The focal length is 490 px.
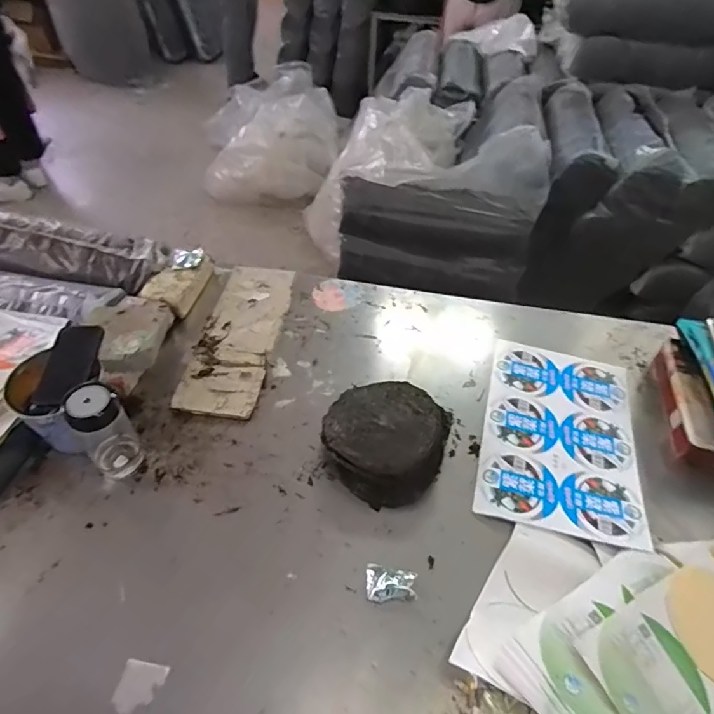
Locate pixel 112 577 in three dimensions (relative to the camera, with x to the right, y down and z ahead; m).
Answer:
(-0.373, 0.336, 0.751)

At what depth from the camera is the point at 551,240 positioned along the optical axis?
1905 millimetres

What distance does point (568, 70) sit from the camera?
2155mm

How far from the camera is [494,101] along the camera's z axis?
2179 millimetres

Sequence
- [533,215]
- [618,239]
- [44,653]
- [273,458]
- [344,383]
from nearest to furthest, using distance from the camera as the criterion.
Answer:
[44,653]
[273,458]
[344,383]
[533,215]
[618,239]

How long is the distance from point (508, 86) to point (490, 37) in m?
0.421

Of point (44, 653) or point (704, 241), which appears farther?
point (704, 241)

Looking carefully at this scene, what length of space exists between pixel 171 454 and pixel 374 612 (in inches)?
17.38

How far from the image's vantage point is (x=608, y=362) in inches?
42.46

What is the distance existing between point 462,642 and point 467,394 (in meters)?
0.472

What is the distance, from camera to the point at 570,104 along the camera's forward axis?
2019 millimetres

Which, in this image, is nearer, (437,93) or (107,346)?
(107,346)

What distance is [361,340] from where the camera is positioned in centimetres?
108.8

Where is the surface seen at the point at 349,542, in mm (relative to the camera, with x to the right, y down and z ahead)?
(-13, 298, 794)

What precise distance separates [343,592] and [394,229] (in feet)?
4.361

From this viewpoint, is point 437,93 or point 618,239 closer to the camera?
point 618,239

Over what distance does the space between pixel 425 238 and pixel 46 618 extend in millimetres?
1522

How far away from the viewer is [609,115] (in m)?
1.912

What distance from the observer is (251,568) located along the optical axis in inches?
30.43

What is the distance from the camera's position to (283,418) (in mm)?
950

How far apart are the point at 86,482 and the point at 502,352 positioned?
856 millimetres

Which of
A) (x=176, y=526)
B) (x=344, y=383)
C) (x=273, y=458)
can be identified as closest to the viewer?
(x=176, y=526)

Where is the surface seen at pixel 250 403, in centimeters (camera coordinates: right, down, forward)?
(-20.8, 9.1, 96.4)
